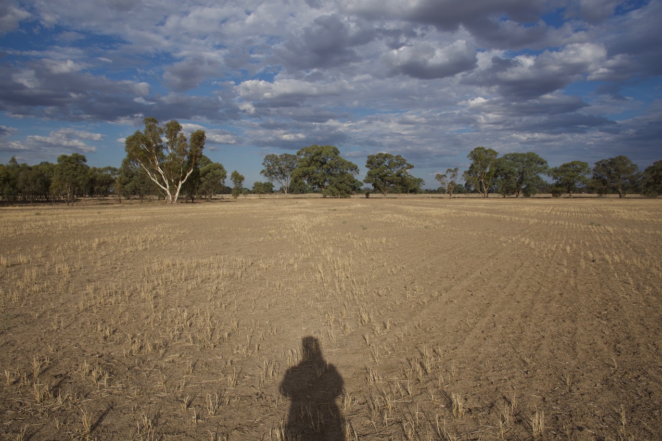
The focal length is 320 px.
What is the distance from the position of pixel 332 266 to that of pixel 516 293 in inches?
231

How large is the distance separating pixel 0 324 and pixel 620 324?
12197mm

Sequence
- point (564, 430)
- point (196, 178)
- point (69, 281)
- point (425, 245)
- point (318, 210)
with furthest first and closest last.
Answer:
point (196, 178)
point (318, 210)
point (425, 245)
point (69, 281)
point (564, 430)

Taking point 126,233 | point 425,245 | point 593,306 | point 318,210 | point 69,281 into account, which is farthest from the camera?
point 318,210

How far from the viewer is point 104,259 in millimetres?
13000

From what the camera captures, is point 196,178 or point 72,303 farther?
point 196,178

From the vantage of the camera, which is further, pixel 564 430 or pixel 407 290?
pixel 407 290

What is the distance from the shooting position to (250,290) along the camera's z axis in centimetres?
901

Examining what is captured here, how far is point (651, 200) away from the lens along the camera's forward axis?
73.2 meters

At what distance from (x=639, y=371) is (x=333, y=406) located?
14.5 ft

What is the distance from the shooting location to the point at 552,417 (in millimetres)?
3803

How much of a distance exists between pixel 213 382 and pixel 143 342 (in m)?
2.08

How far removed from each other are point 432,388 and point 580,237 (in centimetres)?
1850

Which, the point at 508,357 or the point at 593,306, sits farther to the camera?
the point at 593,306

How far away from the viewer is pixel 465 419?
382 cm

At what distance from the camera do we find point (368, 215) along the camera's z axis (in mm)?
36156

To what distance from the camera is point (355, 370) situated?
16.3 feet

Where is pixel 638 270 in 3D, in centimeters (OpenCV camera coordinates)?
(996, 163, 1048)

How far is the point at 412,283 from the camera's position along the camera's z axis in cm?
930

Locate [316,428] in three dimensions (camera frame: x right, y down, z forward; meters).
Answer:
(-0.17, 2.44, 3.79)

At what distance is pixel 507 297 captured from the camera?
7961 mm

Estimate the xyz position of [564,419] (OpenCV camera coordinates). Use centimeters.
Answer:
(271, 231, 375)

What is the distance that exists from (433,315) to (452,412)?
10.1 feet
